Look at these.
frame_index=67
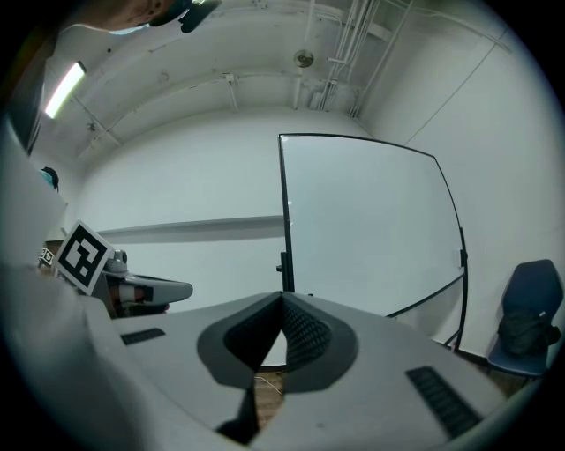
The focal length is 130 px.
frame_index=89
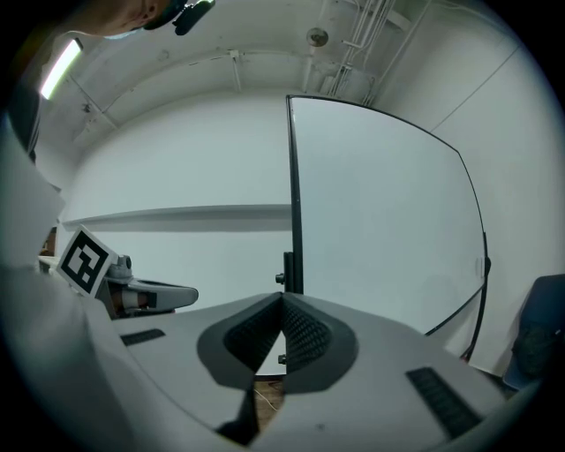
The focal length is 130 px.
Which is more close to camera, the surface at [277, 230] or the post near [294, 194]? the post near [294, 194]
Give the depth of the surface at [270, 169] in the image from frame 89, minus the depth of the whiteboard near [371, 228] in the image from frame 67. 454 millimeters
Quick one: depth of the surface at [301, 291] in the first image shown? 430 millimeters
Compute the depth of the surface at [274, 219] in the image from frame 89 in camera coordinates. 1026 millimeters
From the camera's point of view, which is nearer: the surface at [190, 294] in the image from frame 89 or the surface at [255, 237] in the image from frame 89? the surface at [190, 294] in the image from frame 89
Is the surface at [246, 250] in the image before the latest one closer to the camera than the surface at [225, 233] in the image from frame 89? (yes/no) no
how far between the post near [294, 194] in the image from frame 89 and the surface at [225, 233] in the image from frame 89 803 millimeters
